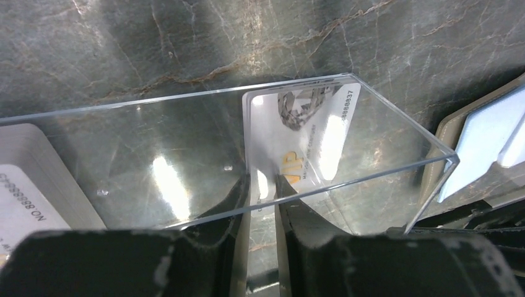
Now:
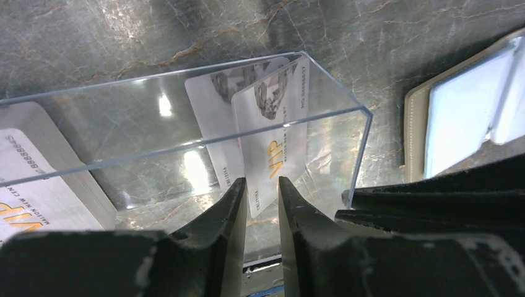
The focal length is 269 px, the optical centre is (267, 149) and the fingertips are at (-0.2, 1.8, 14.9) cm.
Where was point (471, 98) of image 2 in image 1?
[496, 125]
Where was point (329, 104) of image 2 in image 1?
[365, 126]
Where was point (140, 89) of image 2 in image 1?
[165, 109]
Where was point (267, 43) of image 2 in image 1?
[316, 62]
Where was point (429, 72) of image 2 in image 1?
[461, 98]
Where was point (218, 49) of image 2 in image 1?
[262, 67]
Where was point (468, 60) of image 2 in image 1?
[501, 88]
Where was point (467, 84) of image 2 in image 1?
[495, 113]
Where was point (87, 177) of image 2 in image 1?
[87, 207]
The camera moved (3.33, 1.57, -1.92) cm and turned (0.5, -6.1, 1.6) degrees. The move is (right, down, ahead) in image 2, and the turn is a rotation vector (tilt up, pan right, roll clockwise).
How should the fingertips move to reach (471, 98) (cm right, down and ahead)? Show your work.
Same point in image 1: (496, 125)
Lens distortion: small
With the camera's turn undone = (496, 125) rotated by (-0.5, 6.1, -1.6) degrees = (549, 117)
Disparity in x = 549 − 471 = 78 px
Pixels from centre = 549 − 267 = 282 px
Depth = (focal length × move right − pixels from centre × move ahead) ÷ disparity = (269 × 3.33 − 282 × (-1.92)) ÷ 78 = (895.77 − (-541.44)) ÷ 78 = 1437.21 ÷ 78 = 18.4 cm
Right of the camera ≈ 14.1 cm
Down from the camera ≈ -3.6 cm
Offset = (right, down, depth) − fingertips = (14.1, -3.6, 18.4) − (-0.2, 1.8, 14.9) = (14.3, -5.4, 3.5) cm
Between the fingers? no
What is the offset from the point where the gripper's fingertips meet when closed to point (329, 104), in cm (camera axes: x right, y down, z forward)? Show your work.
Same point in image 1: (365, 126)
Lens distortion: small
With the camera's turn undone = (365, 126) rotated by (-0.5, 6.1, -1.6) degrees = (398, 124)
Disparity in x = 398 − 329 = 69 px
Pixels from centre = 398 − 267 = 131 px
Depth = (focal length × move right − pixels from centre × move ahead) ÷ disparity = (269 × 3.33 − 131 × (-1.92)) ÷ 69 = (895.77 − (-251.52)) ÷ 69 = 1147.29 ÷ 69 = 16.6 cm
Right of the camera = (x − centre x) × depth ÷ focal length = (329 − 267) × 16.6 ÷ 269 = 3.8 cm
Down from the camera = (y − centre y) × depth ÷ focal length = (104 − 149) × 16.6 ÷ 269 = -2.8 cm
Offset = (right, down, depth) − fingertips = (3.8, -2.8, 16.6) − (-0.2, 1.8, 14.9) = (4.0, -4.6, 1.7) cm
Between the fingers? no
